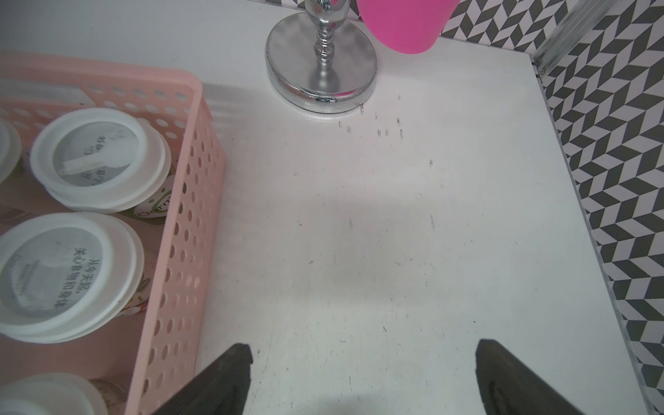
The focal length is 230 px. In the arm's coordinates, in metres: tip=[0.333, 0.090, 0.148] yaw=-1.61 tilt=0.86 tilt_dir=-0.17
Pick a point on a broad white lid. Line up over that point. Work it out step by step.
Broad white lid: pixel (109, 189)
Going straight down, the gripper lands at: (329, 331)
Gap right in the image: about -0.156 m
Gap up in the image: about 0.082 m
Image right, in the arm's axes = (cos(yaw), sin(yaw)) = (cos(-1.61), sin(-1.61)) = (-0.039, -0.999)
Image up, in the arm's axes = (-sin(yaw), cos(yaw)) = (0.999, -0.039)
Move = gap right * image right + gap up * image up = -0.156 * (-0.039, -0.999) + 0.082 * (0.999, -0.039) = (0.088, 0.153) m
New position = tip + move = (0.333, 0.090) + (0.088, 0.153) = (0.421, 0.243) m
Distance to move = sqrt(0.088^2 + 0.153^2) = 0.177 m
Lined up before the move (within 0.02 m)? 0.177 >= 0.02, so no
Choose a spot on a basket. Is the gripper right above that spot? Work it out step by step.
Basket: pixel (160, 95)
Going straight down, the gripper lands at: (329, 331)
Gap right in the image: about -0.151 m
Gap up in the image: about 0.163 m
Image right, in the arm's axes = (cos(yaw), sin(yaw)) = (cos(-1.61), sin(-1.61)) = (-0.039, -0.999)
Image up, in the arm's axes = (-sin(yaw), cos(yaw)) = (0.999, -0.039)
Move = gap right * image right + gap up * image up = -0.151 * (-0.039, -0.999) + 0.163 * (0.999, -0.039) = (0.169, 0.144) m
New position = tip + move = (0.333, 0.090) + (0.169, 0.144) = (0.502, 0.234) m
Distance to move = sqrt(0.169^2 + 0.144^2) = 0.222 m
Lined up (within 0.02 m)? 0.222 >= 0.02, so no
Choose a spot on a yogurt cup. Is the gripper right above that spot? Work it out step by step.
Yogurt cup: pixel (74, 281)
Going straight down, the gripper lands at: (329, 331)
Gap right in the image: about -0.164 m
Gap up in the image: about 0.029 m
Image right, in the arm's axes = (cos(yaw), sin(yaw)) = (cos(-1.61), sin(-1.61)) = (-0.039, -0.999)
Image up, in the arm's axes = (-sin(yaw), cos(yaw)) = (0.999, -0.039)
Move = gap right * image right + gap up * image up = -0.164 * (-0.039, -0.999) + 0.029 * (0.999, -0.039) = (0.035, 0.163) m
New position = tip + move = (0.333, 0.090) + (0.035, 0.163) = (0.368, 0.253) m
Distance to move = sqrt(0.035^2 + 0.163^2) = 0.167 m
Lined up (within 0.02 m)? 0.167 >= 0.02, so no
